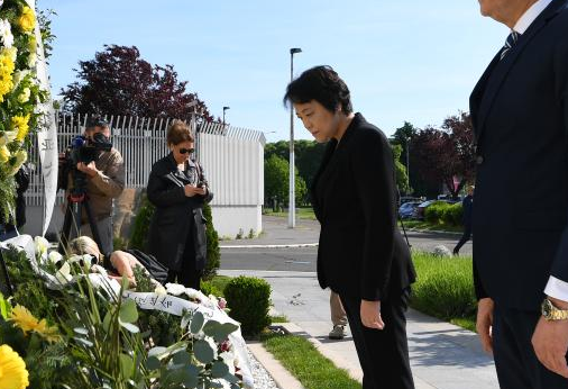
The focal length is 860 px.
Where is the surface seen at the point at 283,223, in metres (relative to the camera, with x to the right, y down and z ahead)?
(-0.05, 1.42, 43.31)

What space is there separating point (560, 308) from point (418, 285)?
8.47 metres

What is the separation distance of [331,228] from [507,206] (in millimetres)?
1359

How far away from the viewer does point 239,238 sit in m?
25.7

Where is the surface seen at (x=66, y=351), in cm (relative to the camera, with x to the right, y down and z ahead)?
(-42, 31, 168)

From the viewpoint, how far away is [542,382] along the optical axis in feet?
7.36

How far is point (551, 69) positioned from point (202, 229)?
523cm

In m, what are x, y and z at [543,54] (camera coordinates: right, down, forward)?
(0.67, -0.36, 2.25)

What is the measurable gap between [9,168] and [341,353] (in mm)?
4422

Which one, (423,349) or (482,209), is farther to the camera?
(423,349)

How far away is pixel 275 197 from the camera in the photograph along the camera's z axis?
7064 cm

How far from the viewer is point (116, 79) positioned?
2575 cm

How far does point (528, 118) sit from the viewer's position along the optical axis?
229 cm

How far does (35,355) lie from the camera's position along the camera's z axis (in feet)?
5.35

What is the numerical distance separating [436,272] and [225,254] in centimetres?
986

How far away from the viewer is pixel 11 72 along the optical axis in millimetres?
3558

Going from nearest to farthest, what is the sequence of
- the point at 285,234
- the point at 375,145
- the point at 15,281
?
the point at 15,281, the point at 375,145, the point at 285,234

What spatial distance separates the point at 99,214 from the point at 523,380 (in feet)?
22.4

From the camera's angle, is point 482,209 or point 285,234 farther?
point 285,234

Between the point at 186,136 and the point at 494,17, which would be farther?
the point at 186,136

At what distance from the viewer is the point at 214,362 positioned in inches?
74.4

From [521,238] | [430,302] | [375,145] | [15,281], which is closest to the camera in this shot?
[521,238]

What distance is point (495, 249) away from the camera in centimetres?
239
